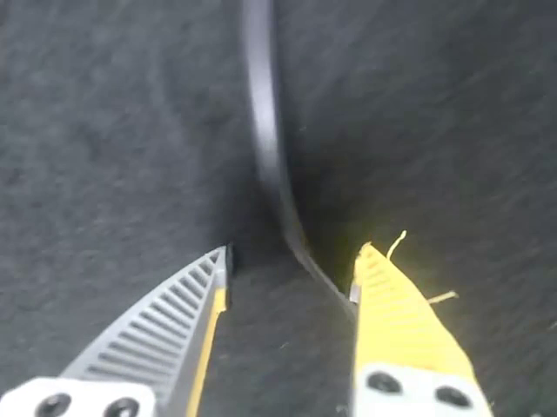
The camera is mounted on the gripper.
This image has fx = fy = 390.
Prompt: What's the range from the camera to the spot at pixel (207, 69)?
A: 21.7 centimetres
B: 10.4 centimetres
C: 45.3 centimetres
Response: B

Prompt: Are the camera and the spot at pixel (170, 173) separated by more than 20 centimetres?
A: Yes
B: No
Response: B

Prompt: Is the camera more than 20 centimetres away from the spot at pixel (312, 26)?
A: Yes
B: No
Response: B

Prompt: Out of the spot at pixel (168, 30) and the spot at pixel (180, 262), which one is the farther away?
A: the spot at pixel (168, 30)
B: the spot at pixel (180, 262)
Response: B

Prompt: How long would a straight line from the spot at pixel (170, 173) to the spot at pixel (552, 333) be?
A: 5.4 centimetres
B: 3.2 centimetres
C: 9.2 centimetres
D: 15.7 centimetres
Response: D

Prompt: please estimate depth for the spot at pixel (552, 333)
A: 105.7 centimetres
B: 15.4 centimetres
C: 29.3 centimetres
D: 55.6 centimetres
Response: B

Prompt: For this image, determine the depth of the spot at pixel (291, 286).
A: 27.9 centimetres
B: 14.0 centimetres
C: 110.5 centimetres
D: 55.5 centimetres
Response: B

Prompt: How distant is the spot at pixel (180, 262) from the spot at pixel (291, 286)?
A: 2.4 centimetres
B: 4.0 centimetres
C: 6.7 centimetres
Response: B

